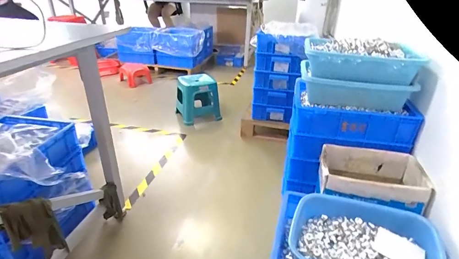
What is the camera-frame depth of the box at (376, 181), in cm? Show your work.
Edges: (319, 163), (435, 190)
Real size across the view ≈ 39.3 cm
Size in pixels = √((435 - 319)² + (190 - 163)²) = 119 px
Focal length ≈ 290 px
Distance from the camera = focal length · real size / size in pixels = 290 · 39.3 / 119 = 95.8 cm
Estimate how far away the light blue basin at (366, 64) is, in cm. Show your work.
Edges: (304, 51), (428, 62)
Real size across the view ≈ 43.9 cm
Size in pixels = √((428 - 304)² + (62 - 51)²) = 124 px
Distance from the camera = focal length · real size / size in pixels = 290 · 43.9 / 124 = 102.7 cm
